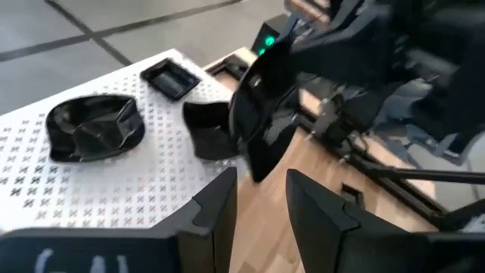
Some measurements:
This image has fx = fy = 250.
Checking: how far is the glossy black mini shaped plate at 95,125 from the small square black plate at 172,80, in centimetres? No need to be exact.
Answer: 13
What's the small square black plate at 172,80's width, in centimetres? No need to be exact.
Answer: 6
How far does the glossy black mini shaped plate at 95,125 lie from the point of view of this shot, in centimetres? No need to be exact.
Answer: 26
